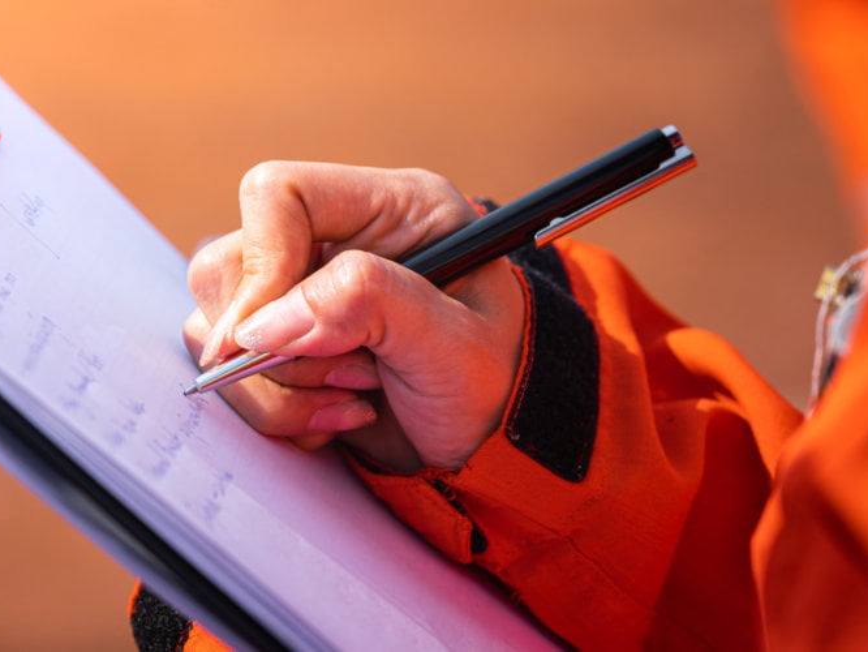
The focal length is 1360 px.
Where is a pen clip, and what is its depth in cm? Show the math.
Position in the image: (623, 193)
Endpoints: (537, 244), (692, 150)
Span in pixels = sqrt((692 - 537)^2 + (244 - 150)^2) = 181 px
Real span ≈ 4.3 cm
Distance from the camera = focal length * real span / span in pixels = 1360 * 4.3 / 181 = 32.3 cm
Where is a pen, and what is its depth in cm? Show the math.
Position in the image: (521, 224)
Endpoints: (184, 393), (680, 144)
Span in pixels = sqrt((680 - 184)^2 + (393 - 144)^2) = 555 px
Real span ≈ 13.1 cm
Distance from the camera = focal length * real span / span in pixels = 1360 * 13.1 / 555 = 32.1 cm
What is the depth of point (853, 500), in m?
0.23
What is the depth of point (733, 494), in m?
0.35
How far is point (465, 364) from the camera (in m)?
0.31
